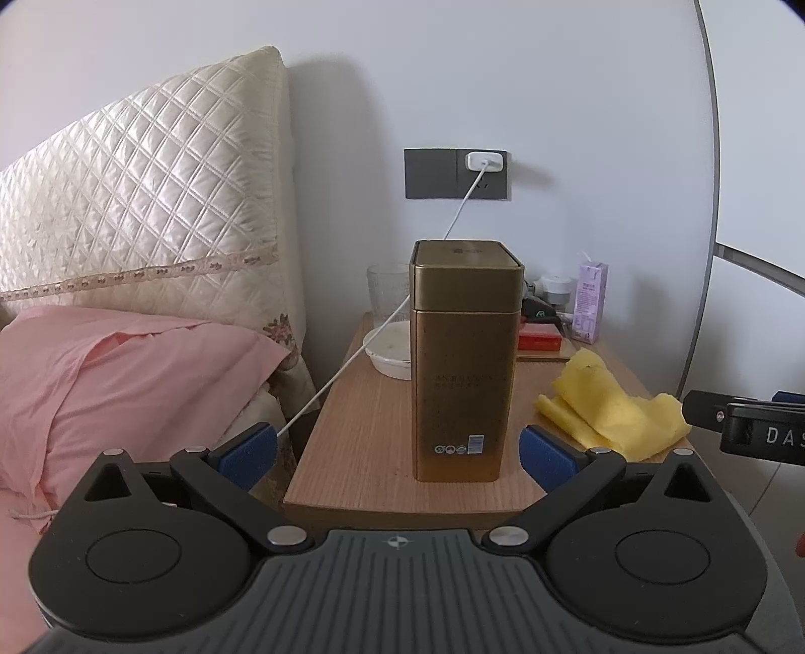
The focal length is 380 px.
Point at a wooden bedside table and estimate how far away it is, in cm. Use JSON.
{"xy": [362, 442], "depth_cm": 34.5}
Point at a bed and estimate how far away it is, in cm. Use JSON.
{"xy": [125, 362], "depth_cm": 32.1}
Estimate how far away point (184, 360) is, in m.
0.379
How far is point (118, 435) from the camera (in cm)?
27.9
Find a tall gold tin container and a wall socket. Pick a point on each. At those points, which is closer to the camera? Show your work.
Tall gold tin container: pixel (463, 362), depth ≈ 24.3 cm
Wall socket: pixel (455, 172), depth ≈ 57.1 cm
Depths: 24.3 < 57.1
Answer: tall gold tin container
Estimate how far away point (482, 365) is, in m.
0.243
